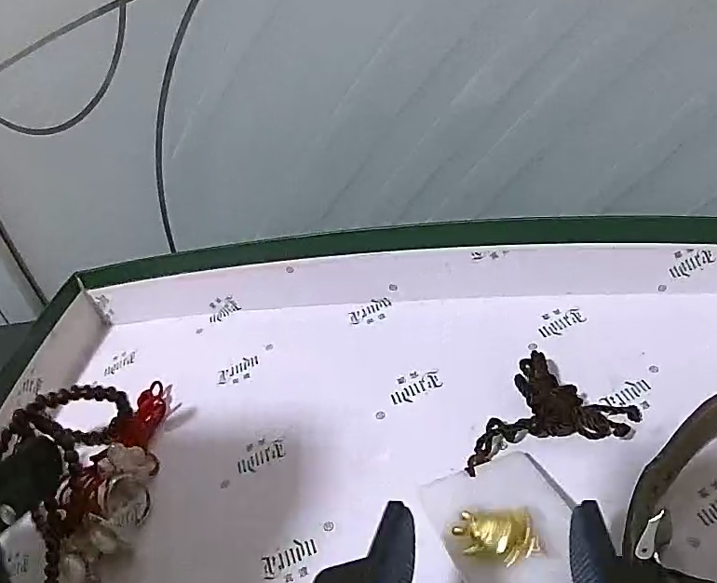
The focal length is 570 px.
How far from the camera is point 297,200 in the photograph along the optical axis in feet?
0.97

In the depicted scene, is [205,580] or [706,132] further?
[706,132]

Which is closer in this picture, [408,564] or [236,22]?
[408,564]

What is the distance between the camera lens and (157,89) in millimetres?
270

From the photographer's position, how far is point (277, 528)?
0.560 feet

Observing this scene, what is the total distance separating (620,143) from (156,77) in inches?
8.82

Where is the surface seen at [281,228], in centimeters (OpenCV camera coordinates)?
(-4.2, -3.4, 30.9)

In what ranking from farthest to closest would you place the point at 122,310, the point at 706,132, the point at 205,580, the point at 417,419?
1. the point at 122,310
2. the point at 706,132
3. the point at 417,419
4. the point at 205,580

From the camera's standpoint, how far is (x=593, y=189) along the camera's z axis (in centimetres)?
24.7

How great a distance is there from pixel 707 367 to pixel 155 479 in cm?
20.5

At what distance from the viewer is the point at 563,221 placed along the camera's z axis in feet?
0.66

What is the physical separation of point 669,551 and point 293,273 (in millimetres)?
178

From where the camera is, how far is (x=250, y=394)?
0.22 meters

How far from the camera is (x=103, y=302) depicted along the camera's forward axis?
28.2 cm

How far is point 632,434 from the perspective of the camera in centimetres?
15.9

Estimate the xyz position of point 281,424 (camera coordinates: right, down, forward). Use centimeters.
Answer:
(-2.9, 4.7, 20.4)

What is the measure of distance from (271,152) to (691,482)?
234 mm

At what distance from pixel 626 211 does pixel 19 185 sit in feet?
1.20

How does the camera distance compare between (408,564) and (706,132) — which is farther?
(706,132)

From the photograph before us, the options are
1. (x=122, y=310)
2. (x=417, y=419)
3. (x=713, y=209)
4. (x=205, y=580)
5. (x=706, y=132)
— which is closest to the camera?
(x=205, y=580)

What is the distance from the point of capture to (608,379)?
0.584 feet

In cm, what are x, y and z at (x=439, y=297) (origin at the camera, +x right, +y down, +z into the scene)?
(3.2, 0.2, 22.7)

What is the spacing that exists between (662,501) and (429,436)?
0.257 feet
